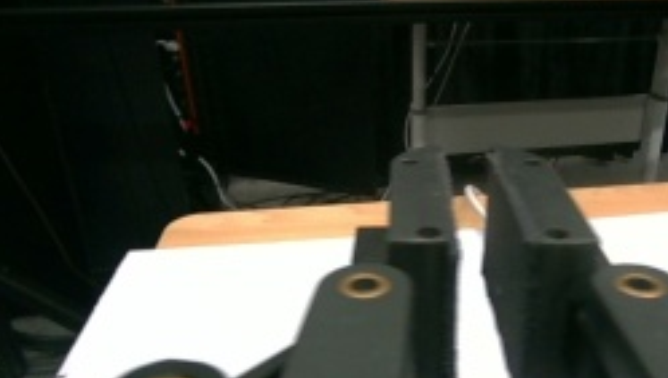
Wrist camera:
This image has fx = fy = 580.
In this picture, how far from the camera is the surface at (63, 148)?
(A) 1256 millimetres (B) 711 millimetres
(A)
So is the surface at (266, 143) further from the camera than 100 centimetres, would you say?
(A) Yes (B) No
(A)
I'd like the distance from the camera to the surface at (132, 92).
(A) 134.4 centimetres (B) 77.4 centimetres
(A)
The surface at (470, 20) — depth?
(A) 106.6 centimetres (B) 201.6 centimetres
(A)
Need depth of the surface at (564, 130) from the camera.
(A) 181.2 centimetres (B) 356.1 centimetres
(A)
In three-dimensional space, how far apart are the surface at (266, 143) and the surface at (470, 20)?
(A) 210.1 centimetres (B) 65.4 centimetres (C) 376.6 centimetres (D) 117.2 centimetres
(D)
